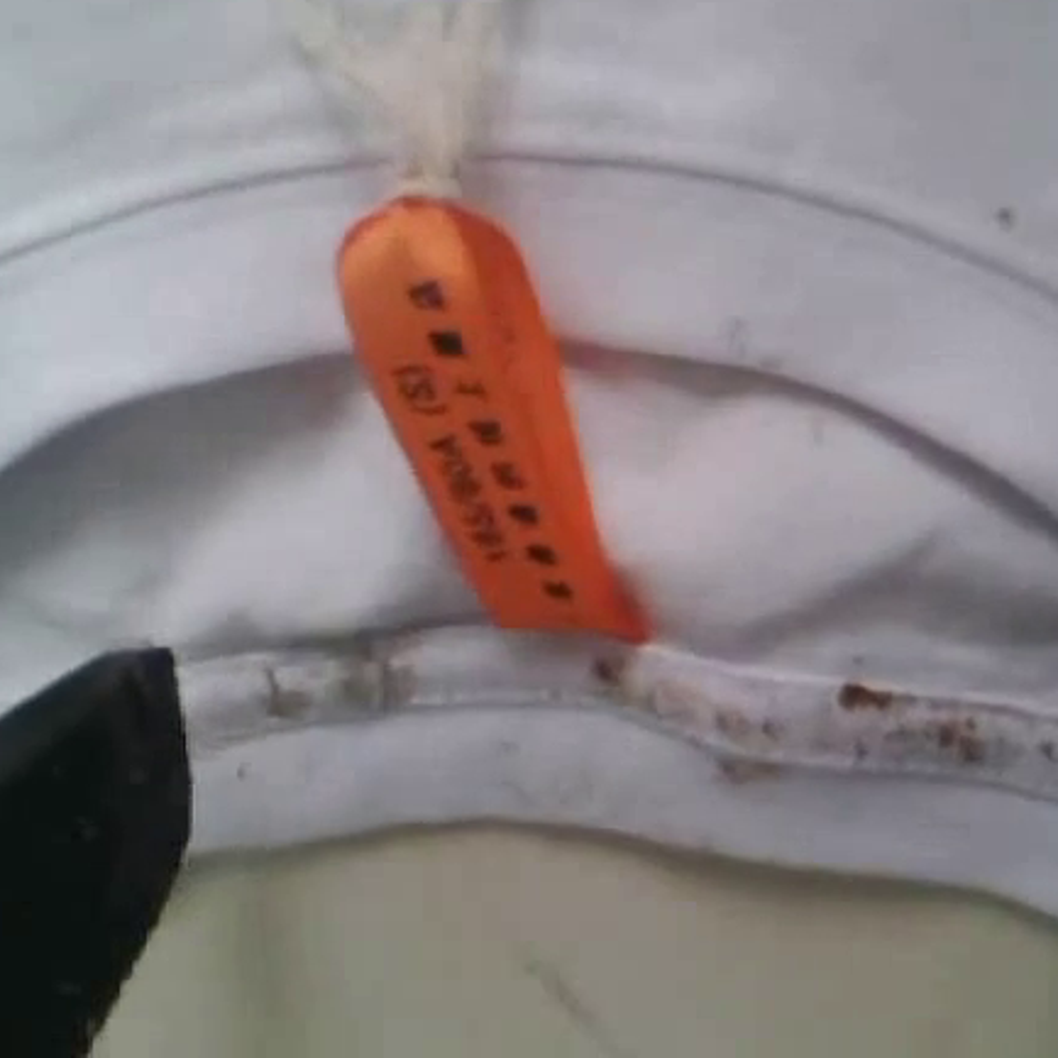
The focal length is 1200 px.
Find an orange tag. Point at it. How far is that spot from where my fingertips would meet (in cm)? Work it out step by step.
Where the fingertips would meet: pixel (669, 737), depth ≈ 12.0 cm
Orange tag: pixel (458, 355), depth ≈ 11.2 cm
Ahead = object depth − fingertip depth = 11.2 − 12.0 = -0.8 cm
Right of the fingertips ≈ -2.0 cm
Down from the fingertips ≈ -3.8 cm
Distance = √(ahead² + right² + down²) = √((-0.8)² + (-2.0)² + (-3.8)²) = 4.4 cm
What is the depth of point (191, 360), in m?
0.127
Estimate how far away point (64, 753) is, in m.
0.096
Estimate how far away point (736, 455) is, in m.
0.126
